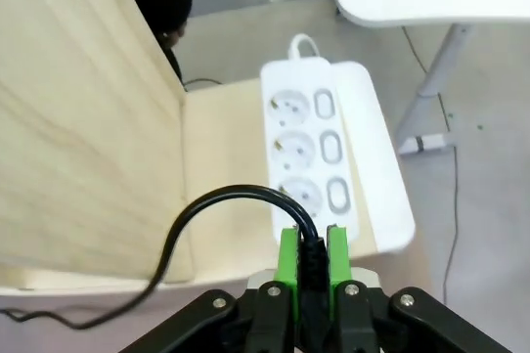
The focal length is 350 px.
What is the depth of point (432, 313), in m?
0.089
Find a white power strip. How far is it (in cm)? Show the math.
Pixel: (305, 136)
Edge pixels: (267, 157), (346, 146)
Span in the image = sqrt((346 - 267)**2 + (157 - 146)**2) = 80 px
Real span ~ 6.8 cm
Depth = focal length * real span / span in the image = 350 * 6.8 / 80 = 29.8 cm
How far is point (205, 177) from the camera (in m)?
0.327
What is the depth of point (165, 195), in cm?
26.7
